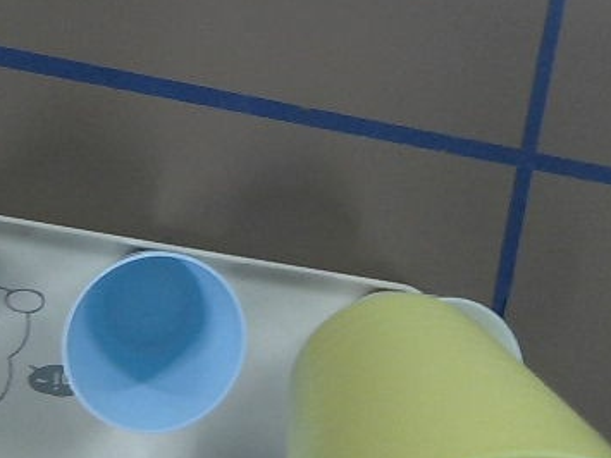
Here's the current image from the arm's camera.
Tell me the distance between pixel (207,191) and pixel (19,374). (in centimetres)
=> 13.3 centimeters
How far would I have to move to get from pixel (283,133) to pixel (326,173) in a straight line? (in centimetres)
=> 3.2 centimeters
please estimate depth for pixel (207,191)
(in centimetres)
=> 41.9 centimeters
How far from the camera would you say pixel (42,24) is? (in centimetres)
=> 39.1 centimeters
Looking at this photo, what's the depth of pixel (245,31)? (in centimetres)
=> 41.7 centimeters
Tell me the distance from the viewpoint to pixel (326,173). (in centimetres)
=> 43.5 centimeters
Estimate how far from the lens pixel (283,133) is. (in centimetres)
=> 42.7 centimeters
